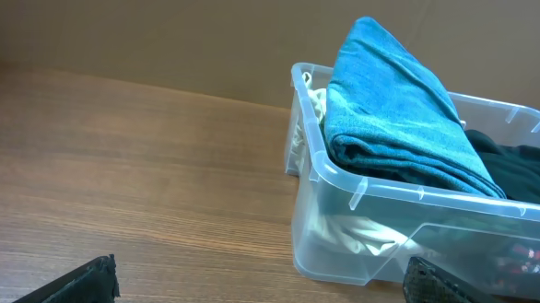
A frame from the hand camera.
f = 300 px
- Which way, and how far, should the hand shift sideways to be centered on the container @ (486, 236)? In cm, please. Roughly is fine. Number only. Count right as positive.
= 18
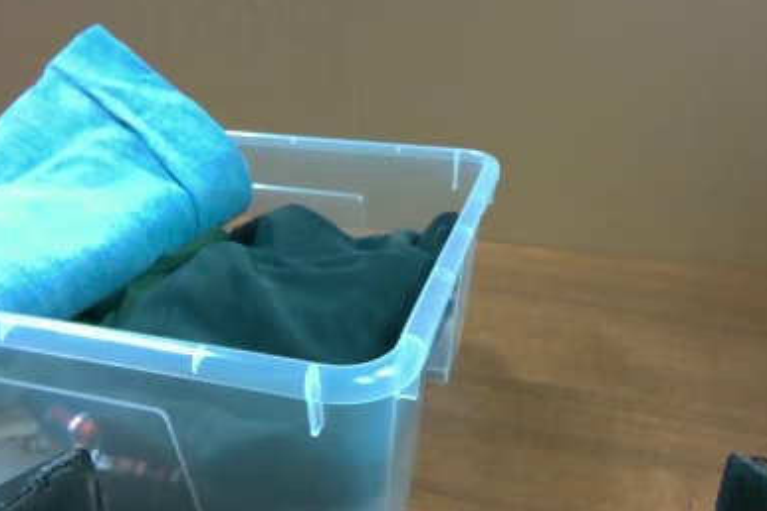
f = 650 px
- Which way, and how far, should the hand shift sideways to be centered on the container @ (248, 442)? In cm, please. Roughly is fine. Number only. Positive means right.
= -7
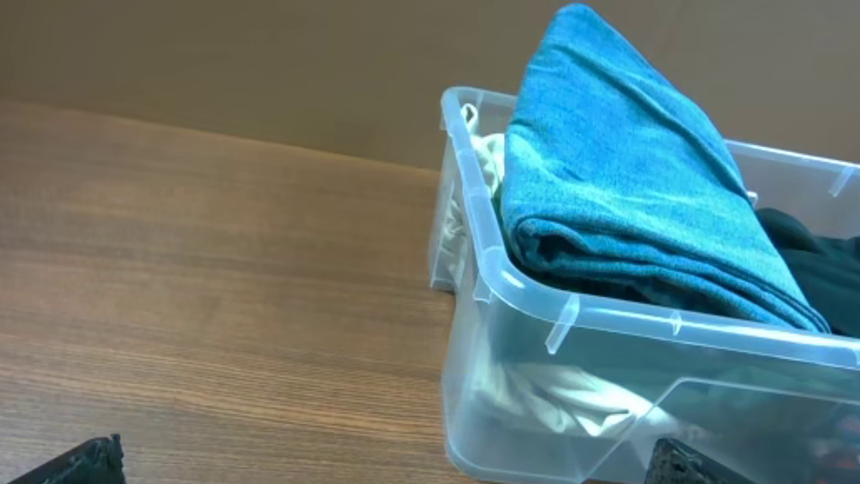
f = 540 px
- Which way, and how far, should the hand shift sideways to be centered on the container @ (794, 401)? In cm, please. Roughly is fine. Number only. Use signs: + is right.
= 18
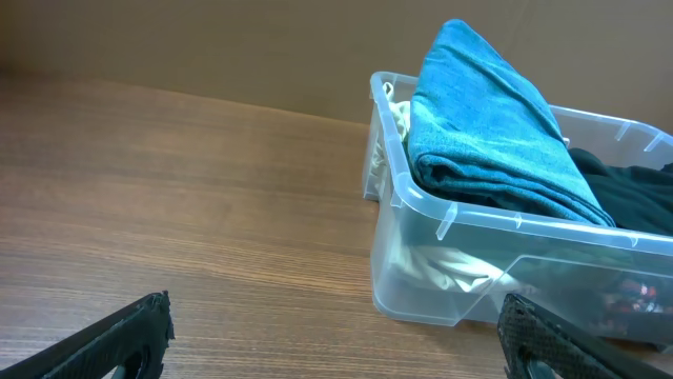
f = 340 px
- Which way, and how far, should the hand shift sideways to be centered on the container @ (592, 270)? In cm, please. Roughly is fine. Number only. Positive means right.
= 18
